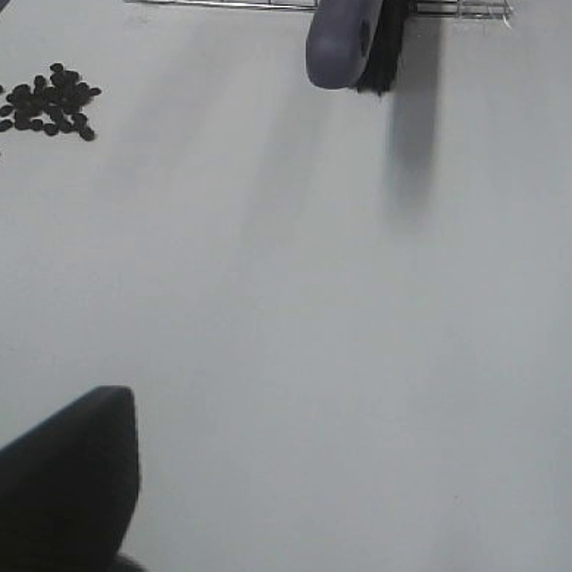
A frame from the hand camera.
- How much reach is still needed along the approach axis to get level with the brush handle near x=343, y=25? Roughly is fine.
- 25 centimeters.
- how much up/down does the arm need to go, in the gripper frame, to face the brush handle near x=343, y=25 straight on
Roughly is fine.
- 5 centimeters up.
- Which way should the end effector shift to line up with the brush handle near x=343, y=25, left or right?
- Left.
